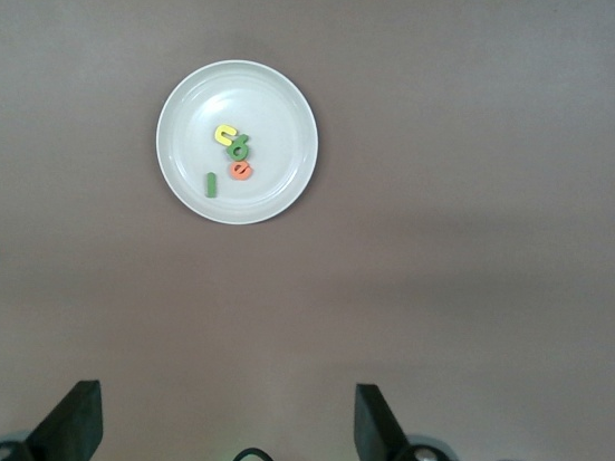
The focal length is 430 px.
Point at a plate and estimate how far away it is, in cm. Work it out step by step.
Location: (243, 95)
Edge pixels: (237, 60), (237, 223)
Apparent size = 223 - 60 = 163 px
Real size: about 19.9 cm
Depth = focal length * real size / apparent size = 430 * 19.9 / 163 = 52.5 cm
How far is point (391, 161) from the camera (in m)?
0.553
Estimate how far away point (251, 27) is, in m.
0.517
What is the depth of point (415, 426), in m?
0.657
